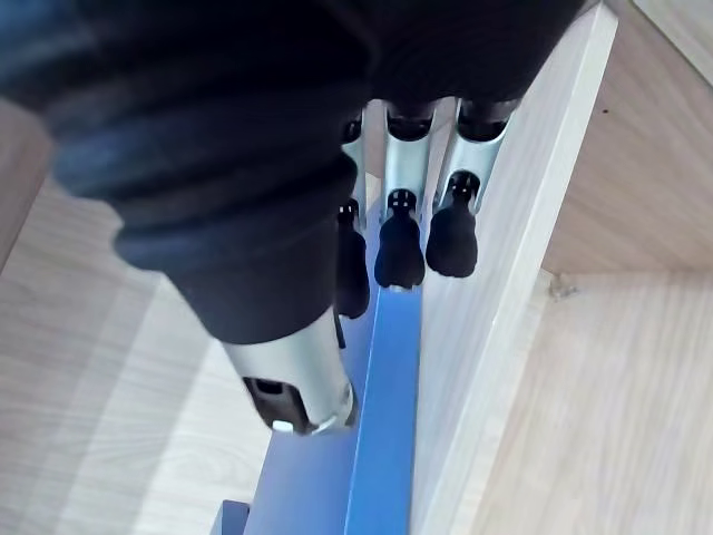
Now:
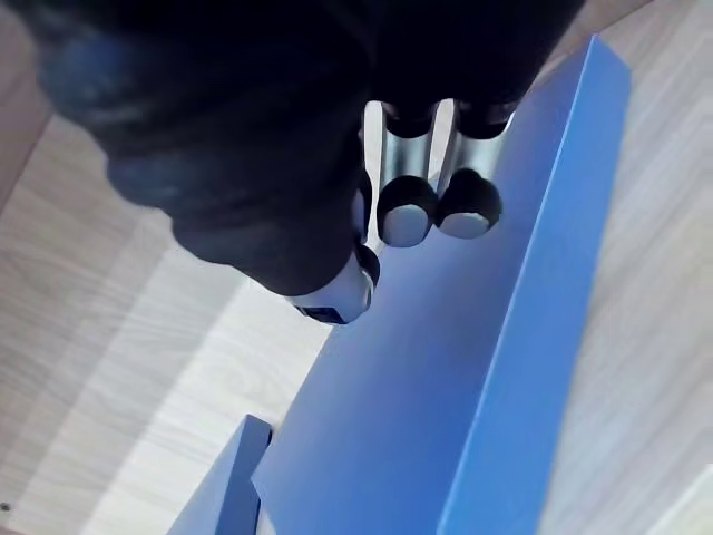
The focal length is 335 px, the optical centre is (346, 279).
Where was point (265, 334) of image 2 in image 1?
[225, 420]
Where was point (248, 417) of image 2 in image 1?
[225, 502]
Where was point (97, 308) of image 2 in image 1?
[62, 439]
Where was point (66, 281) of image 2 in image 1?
[29, 422]
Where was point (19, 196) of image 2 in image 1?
out of view
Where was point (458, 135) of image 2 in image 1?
on the gripper
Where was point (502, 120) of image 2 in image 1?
on the gripper
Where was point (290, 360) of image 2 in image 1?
[252, 436]
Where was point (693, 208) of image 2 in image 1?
hidden
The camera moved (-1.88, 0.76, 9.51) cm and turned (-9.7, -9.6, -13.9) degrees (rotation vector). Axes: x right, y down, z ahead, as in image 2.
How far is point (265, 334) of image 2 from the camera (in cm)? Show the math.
Same point in image 1: (225, 420)
Lens distortion: small
Corrected for the turn = (225, 420) rotated by (9.7, 9.6, 13.9) degrees = (268, 329)
Disparity in y = 329 − 334 = -5 px, too small to triangulate
Depth by eye ≈ 39.6 cm
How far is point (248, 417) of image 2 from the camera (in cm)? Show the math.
Same point in image 1: (225, 502)
Lens distortion: small
Corrected for the turn = (225, 502) rotated by (9.7, 9.6, 13.9) degrees = (256, 396)
Disparity in y = 396 − 417 = -21 px
Pixels from centre = 396 − 279 = 117 px
Depth = (focal length × move down − pixels from centre × move ahead) / disparity = (335 × 0.76 − 117 × 9.51) / (-21) = (254.6 − 1112.67) / (-21) = -858.07 / (-21) = 40.9 cm
